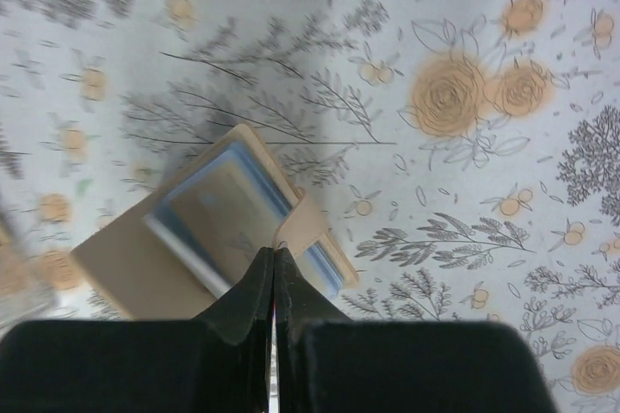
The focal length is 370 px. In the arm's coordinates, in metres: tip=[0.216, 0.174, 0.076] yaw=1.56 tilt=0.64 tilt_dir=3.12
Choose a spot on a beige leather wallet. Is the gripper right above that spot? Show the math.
Beige leather wallet: at (139, 275)
Spot straight below the gripper: (274, 234)
Gap right in the picture ~ -0.058 m
Gap up in the picture ~ -0.012 m
Picture right, in the arm's axes = (cos(yaw), sin(yaw)) = (cos(1.56), sin(1.56)) = (0.011, 1.000)
Picture up, in the arm's axes = (-sin(yaw), cos(yaw)) = (-1.000, 0.011)
Move = gap right * picture right + gap up * picture up = -0.058 * (0.011, 1.000) + (-0.012) * (-1.000, 0.011) = (0.011, -0.058) m
Goal = tip + move = (0.216, 0.174) + (0.011, -0.058) = (0.227, 0.116) m
Length of the move = sqrt(0.011**2 + (-0.058)**2) = 0.059 m
Lined up (within 0.02 m)? 0.059 >= 0.02, so no
